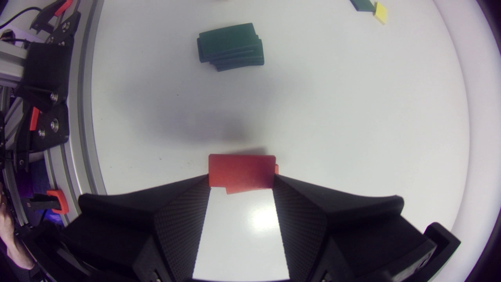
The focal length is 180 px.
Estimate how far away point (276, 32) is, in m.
0.16
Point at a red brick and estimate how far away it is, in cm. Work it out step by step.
Location: (241, 169)
Edges: (242, 192), (243, 154)
Size in the image = √((243 − 242)² + (192 − 154)²) = 38 px
Physical size ≈ 3.2 cm
Depth = focal length × physical size ÷ size in the image = 180 × 3.2 ÷ 38 = 15.2 cm
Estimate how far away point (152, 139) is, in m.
0.15
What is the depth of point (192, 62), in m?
0.15
